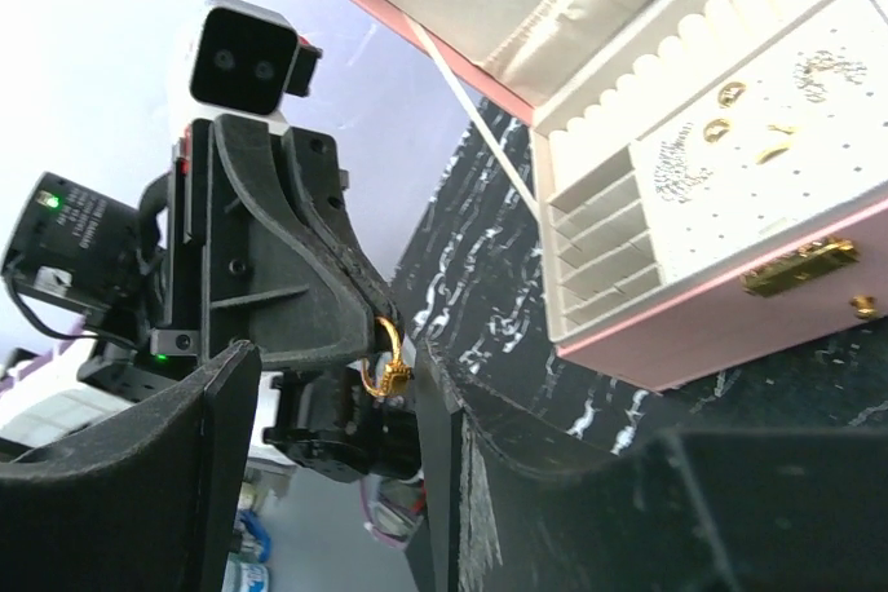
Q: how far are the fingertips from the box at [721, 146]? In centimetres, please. ~21 cm.
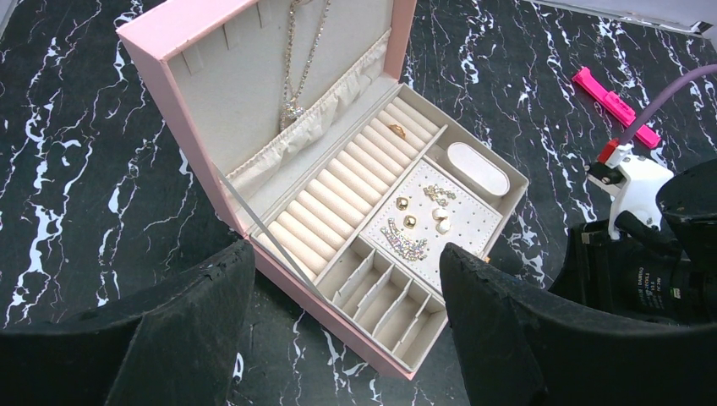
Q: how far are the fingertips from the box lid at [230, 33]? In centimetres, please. ~13 cm.
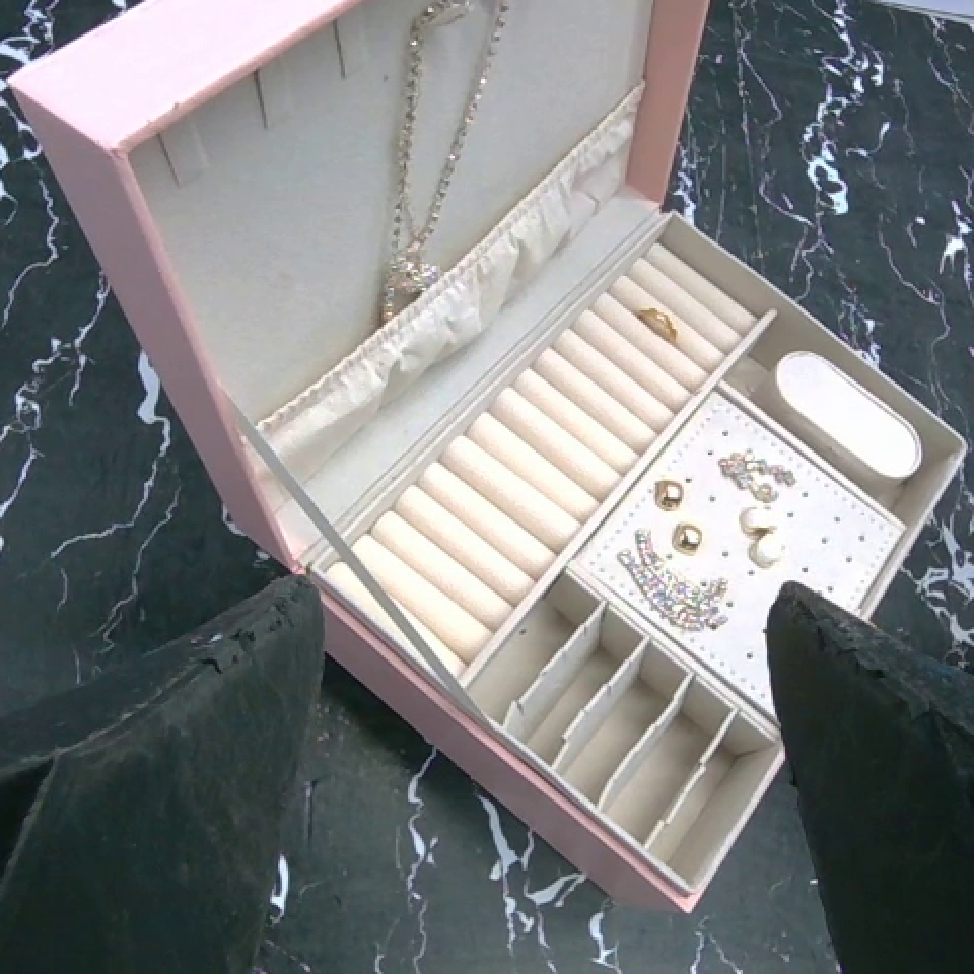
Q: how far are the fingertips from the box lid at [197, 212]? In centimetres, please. ~12 cm.
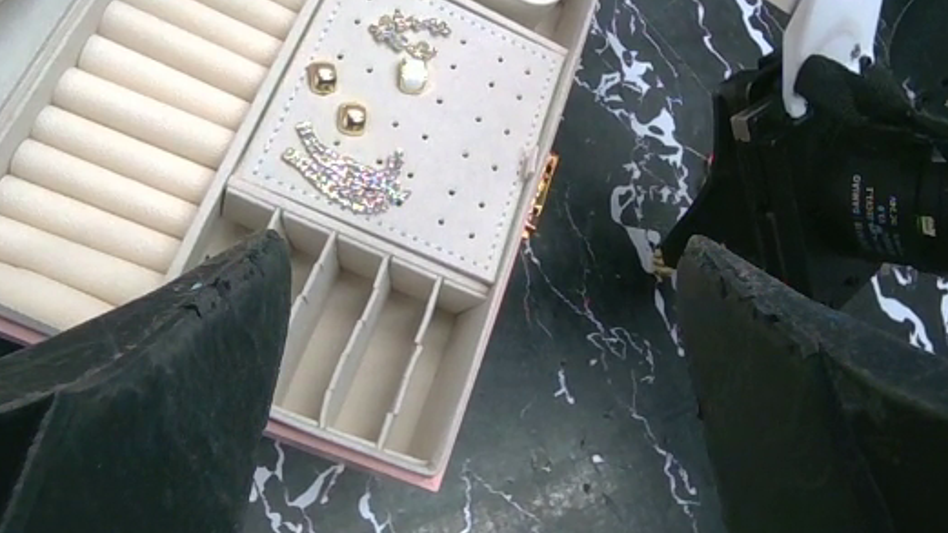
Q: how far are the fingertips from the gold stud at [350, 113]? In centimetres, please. ~15 cm.
